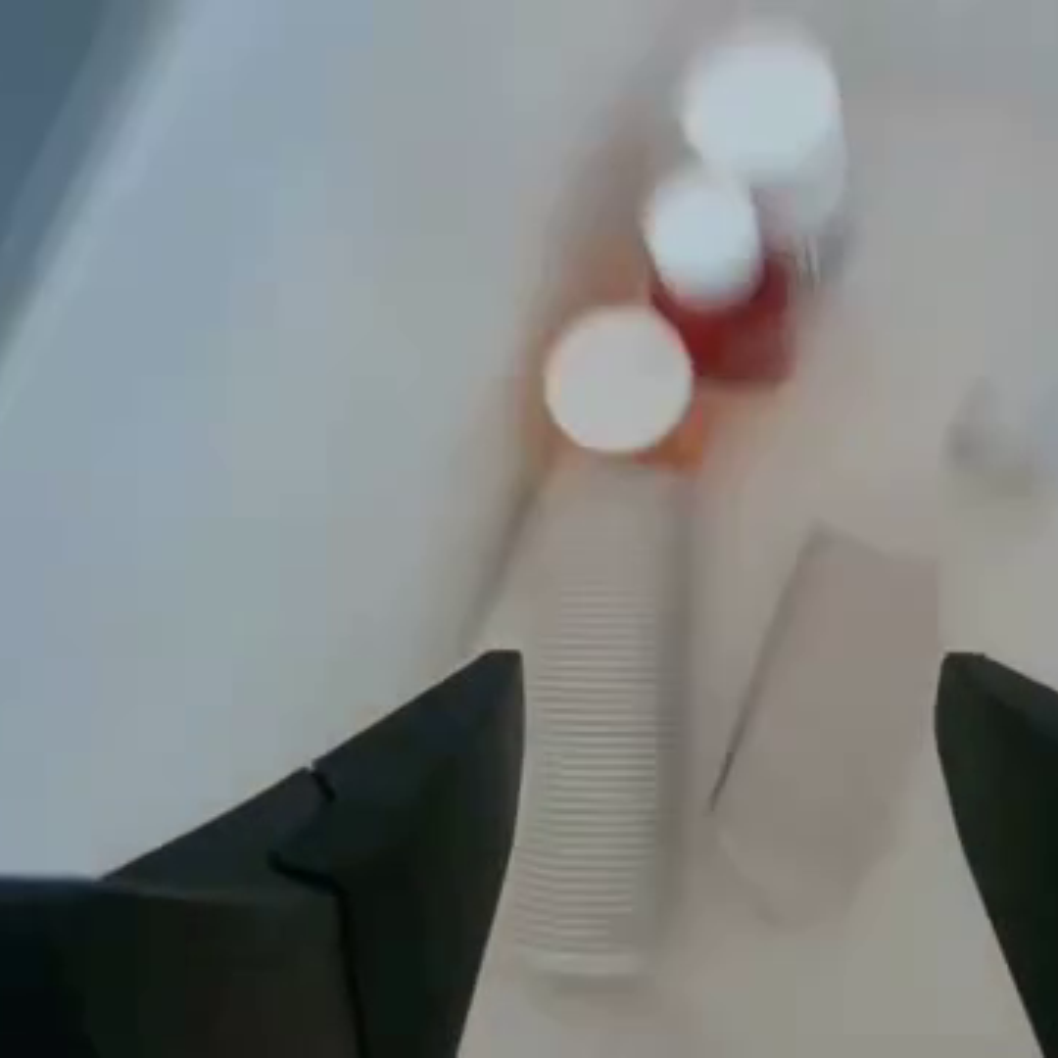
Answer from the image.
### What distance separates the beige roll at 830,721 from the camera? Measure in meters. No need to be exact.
Around 0.32m.

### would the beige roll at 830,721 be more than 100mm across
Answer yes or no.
No

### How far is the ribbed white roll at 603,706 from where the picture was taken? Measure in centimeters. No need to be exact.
About 31cm.

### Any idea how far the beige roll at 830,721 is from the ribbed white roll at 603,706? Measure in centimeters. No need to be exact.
Just about 8cm.

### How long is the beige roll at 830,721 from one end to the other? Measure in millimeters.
It measures roughly 129mm.

